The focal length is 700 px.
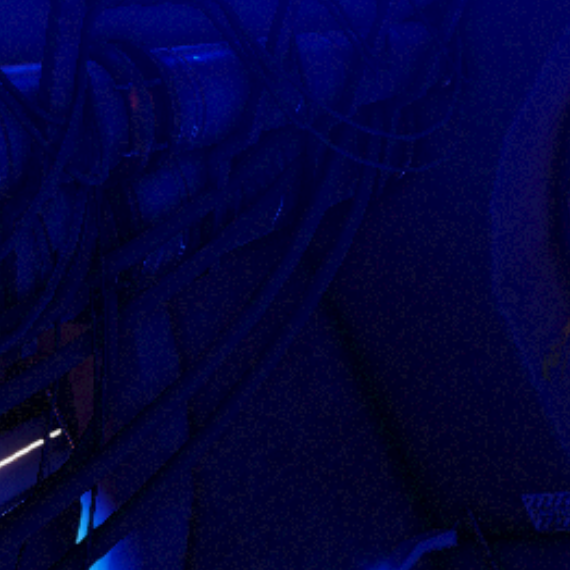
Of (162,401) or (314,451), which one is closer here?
(162,401)

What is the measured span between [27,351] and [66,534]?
11.9 metres

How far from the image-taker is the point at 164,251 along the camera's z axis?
6518mm

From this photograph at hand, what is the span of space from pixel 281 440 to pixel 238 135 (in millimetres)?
5551

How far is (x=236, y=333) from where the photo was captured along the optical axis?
5.88 metres

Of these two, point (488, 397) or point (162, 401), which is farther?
point (488, 397)

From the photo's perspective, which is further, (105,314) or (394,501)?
(394,501)

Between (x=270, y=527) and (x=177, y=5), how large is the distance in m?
7.06

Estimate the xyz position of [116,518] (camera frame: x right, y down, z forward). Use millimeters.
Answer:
(-1132, 1589, 5107)

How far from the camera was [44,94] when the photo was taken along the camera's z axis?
4188mm

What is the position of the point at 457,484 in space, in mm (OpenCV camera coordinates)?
(2816, 3136, 11192)

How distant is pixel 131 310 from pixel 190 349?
12.8ft

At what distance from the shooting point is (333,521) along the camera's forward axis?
34.6 ft

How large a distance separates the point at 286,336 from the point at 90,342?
1786mm

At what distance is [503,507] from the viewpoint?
35.3 feet

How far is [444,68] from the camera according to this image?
8543 mm

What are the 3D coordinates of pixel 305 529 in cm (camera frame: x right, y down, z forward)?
(35, 341, 1018)

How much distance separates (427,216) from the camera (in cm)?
980

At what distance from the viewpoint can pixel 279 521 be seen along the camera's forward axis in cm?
993

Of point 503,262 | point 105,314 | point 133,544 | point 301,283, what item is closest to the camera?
point 105,314

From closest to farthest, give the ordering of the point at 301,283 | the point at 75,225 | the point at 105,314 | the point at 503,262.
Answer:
the point at 75,225 < the point at 105,314 < the point at 503,262 < the point at 301,283

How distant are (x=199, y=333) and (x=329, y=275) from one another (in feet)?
10.7

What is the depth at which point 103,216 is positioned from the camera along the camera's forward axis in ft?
19.0
